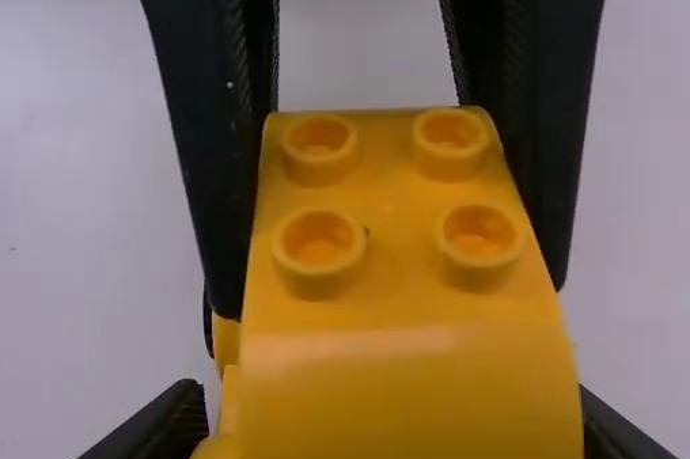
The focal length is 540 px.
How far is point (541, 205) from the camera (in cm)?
6.4
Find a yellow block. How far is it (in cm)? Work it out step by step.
Pixel: (410, 383)
Edge pixels: (242, 320), (561, 320)
Size in pixels = 561 - 242 = 319 px
Real size ~ 3.3 cm
Distance = focal length * real size / size in pixels = 540 * 3.3 / 319 = 5.6 cm
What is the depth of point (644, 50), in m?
0.21
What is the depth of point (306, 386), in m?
0.05
